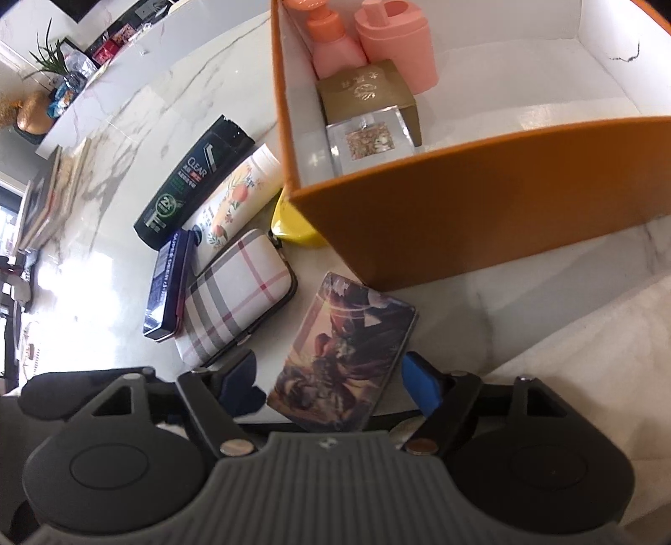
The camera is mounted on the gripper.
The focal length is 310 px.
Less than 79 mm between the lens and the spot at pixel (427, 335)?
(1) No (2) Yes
1
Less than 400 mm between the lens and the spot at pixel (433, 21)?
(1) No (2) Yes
2
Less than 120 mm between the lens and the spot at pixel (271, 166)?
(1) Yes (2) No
2
